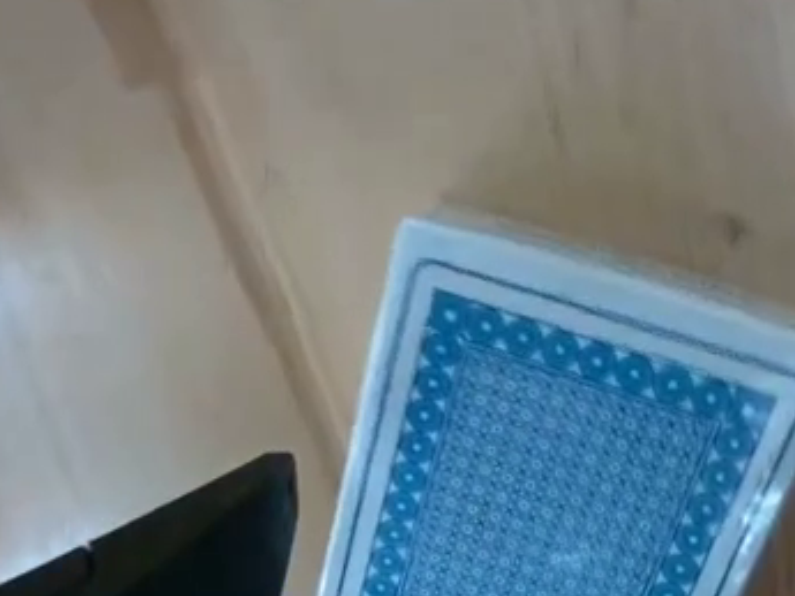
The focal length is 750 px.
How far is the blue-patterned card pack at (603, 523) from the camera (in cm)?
11.0
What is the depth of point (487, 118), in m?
0.118
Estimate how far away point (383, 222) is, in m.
0.126
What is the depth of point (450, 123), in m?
0.119
